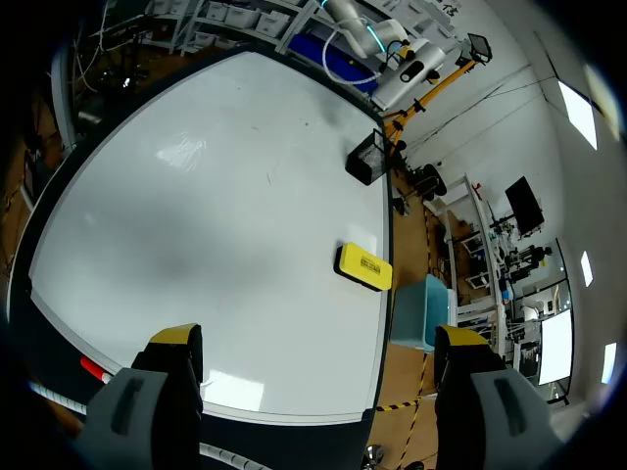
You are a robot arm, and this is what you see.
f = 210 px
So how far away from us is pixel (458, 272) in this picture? I'd say 2.510 meters.
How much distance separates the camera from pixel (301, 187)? That's 0.350 meters.
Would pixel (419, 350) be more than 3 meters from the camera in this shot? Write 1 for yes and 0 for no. 0
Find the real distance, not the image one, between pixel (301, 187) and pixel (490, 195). Approximately 3.809 meters.
